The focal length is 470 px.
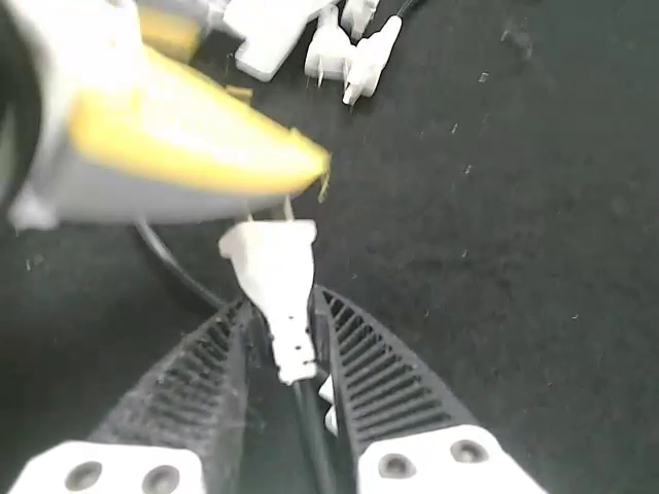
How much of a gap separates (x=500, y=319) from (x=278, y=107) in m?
0.14

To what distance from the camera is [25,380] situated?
0.17 meters

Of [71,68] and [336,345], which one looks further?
[336,345]

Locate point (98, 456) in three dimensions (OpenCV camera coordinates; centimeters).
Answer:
(-3.6, 3.4, 7.4)

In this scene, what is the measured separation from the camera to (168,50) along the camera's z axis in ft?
0.42

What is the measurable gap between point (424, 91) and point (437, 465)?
21.3 centimetres

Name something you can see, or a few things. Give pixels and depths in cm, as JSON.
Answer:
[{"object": "white plug", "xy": [271, 257], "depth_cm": 12.4}]

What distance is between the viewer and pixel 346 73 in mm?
228

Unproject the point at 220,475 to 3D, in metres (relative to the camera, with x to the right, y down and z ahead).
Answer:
(-0.018, 0.041, 0.081)

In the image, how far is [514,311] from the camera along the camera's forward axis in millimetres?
211

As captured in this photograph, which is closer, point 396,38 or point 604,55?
point 396,38

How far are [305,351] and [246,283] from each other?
24 millimetres

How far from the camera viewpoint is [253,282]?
0.12 meters

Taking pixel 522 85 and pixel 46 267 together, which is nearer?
pixel 46 267

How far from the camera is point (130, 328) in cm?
17.8

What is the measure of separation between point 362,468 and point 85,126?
0.07m

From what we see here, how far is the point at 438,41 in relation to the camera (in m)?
0.27

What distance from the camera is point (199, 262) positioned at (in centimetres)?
19.2
